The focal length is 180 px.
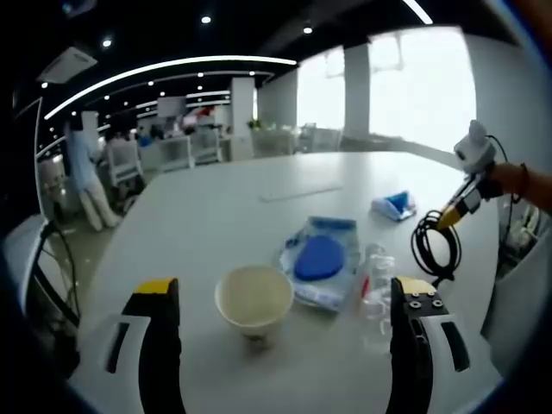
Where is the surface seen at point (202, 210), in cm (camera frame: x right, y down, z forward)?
(-21.7, 2.0, 46.0)

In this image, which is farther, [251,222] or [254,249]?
[251,222]

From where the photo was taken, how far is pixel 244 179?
68.9cm

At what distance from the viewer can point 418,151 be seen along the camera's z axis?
5.982 ft

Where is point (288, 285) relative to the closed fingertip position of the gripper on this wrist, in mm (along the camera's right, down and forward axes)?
(7, 24, 29)

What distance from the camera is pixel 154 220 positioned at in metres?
0.401

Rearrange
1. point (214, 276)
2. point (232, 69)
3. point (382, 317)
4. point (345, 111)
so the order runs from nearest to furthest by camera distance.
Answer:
point (382, 317) → point (214, 276) → point (345, 111) → point (232, 69)

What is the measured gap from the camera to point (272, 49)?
3180 mm

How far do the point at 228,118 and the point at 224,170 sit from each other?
5.569m

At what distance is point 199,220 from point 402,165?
1223 mm

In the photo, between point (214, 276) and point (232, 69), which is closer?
point (214, 276)

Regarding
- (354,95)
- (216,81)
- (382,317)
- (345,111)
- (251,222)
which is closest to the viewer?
(382,317)

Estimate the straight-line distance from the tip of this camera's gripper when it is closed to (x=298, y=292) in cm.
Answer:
11.0

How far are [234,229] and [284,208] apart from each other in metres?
0.148

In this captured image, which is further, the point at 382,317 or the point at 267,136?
the point at 267,136

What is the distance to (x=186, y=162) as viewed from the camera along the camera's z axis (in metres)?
2.051

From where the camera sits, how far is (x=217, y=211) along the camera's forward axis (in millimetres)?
452

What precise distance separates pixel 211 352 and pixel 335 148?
2.760 meters

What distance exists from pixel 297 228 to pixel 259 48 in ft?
14.800

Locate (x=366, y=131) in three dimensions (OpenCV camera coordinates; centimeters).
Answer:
(133.5, -112.7, 254.8)

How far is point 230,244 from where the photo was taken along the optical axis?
0.331 m

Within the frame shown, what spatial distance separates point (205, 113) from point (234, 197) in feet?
19.462

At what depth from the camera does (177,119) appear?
2563 millimetres

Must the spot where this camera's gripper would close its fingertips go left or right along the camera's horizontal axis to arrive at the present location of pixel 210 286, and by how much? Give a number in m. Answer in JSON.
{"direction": "left", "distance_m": 0.104}

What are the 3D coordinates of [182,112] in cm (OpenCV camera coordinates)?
(-176.6, -157.7, 258.7)

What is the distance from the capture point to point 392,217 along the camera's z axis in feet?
1.322

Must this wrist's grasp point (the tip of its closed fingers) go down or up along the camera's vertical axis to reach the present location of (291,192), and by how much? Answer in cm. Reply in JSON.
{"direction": "up", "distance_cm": 8.0}
